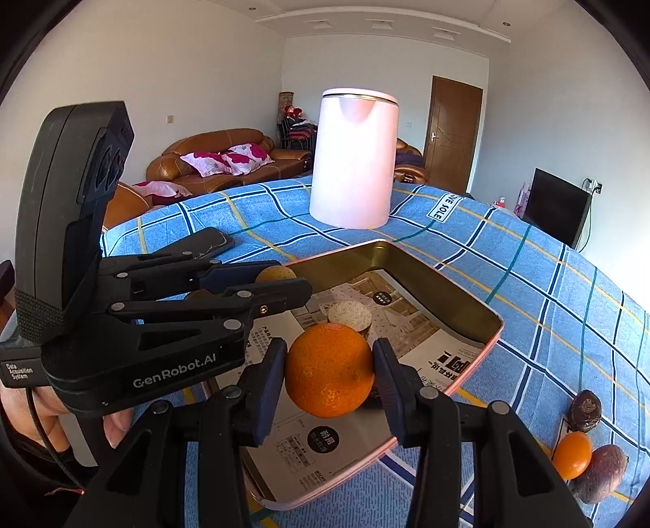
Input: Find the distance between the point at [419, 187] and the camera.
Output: Its depth is about 0.46 metres.
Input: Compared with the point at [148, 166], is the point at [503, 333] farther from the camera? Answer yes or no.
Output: no
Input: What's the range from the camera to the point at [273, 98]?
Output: The depth is 3.34 metres.
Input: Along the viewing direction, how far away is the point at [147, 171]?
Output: About 1.81 metres.
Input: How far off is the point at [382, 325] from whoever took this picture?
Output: The point at [382, 325] sits about 0.21 metres away.
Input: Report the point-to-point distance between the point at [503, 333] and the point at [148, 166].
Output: Straight line: 2.83 metres.
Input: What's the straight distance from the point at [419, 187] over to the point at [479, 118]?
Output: They're about 4.25 metres apart.
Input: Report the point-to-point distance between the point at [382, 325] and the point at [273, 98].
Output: About 4.52 metres apart.
